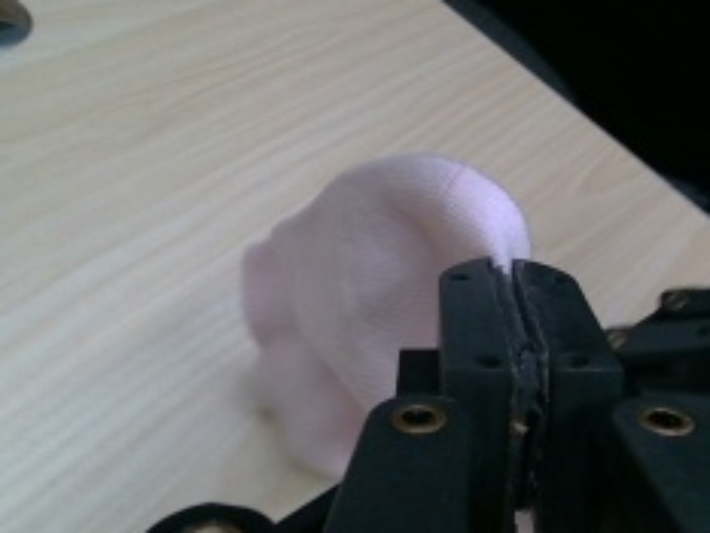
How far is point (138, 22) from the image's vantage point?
0.373 metres

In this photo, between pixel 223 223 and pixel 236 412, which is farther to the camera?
pixel 223 223

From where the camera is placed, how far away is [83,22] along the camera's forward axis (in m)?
0.364

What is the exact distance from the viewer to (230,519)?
0.210ft

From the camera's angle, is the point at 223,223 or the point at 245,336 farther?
the point at 223,223

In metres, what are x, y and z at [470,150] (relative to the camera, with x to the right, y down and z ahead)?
(0.067, -0.066, 0.374)

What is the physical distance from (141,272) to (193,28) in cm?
16.1

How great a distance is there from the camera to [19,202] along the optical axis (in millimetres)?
296

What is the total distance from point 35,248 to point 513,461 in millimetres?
254

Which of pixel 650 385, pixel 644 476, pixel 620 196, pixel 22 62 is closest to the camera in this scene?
pixel 644 476

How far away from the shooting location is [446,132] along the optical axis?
0.378 meters

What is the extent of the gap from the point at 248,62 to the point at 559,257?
199mm

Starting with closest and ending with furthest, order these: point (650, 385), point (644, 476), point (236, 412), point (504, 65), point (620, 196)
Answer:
point (644, 476) < point (650, 385) < point (236, 412) < point (620, 196) < point (504, 65)

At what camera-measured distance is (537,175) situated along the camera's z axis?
14.74 inches

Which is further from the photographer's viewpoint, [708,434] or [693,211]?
[693,211]

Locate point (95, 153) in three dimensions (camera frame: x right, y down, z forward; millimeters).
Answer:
(-115, -51, 318)

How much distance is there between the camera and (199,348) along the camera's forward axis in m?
0.273

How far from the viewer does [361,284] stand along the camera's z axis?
0.575 feet

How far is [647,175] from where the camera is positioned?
0.397 meters

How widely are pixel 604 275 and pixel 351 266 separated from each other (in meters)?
0.214

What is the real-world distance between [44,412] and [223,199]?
11.9cm

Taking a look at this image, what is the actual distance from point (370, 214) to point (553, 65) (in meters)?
0.461

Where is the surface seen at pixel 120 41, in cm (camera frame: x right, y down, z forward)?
(-11.9, -11.6, 36.2)
